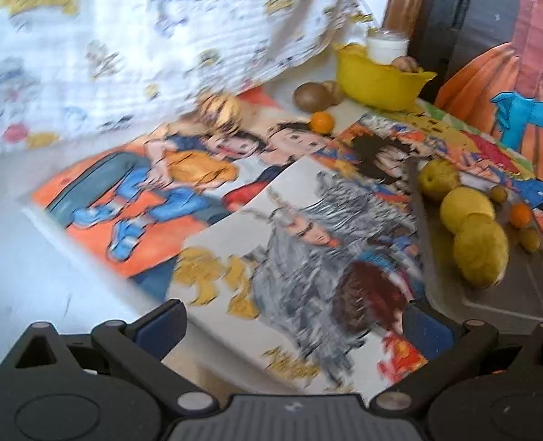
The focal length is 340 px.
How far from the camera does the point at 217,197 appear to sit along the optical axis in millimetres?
302

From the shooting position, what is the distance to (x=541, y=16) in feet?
1.90

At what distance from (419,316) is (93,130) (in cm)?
28.4

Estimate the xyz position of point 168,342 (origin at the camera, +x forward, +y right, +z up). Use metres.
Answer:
(0.118, -0.039, -0.045)

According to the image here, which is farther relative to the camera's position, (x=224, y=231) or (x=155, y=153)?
(x=155, y=153)

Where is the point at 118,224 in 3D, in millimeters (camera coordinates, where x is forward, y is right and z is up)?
(240, -116, -3)

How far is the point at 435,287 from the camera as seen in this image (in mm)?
239

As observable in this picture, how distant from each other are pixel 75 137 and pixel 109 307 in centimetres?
15.3

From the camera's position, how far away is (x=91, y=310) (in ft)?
0.63

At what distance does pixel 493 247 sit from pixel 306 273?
0.17 m

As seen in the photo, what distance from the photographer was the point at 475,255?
25.2 centimetres

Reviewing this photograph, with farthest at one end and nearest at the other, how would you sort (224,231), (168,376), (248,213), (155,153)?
(155,153), (248,213), (224,231), (168,376)

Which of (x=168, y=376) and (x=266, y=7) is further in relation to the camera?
(x=266, y=7)

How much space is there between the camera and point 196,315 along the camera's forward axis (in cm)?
17.9

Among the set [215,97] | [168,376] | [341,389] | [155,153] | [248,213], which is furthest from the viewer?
[215,97]

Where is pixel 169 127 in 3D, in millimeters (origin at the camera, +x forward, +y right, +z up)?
(378, -122, 109)

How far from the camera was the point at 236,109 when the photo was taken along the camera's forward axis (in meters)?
0.37

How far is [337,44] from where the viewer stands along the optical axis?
597 millimetres

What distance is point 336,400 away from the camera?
0.06 m

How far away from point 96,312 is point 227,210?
0.458 ft

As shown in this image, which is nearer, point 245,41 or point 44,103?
point 44,103

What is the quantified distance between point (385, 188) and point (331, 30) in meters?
0.37

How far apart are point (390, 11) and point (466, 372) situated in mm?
798
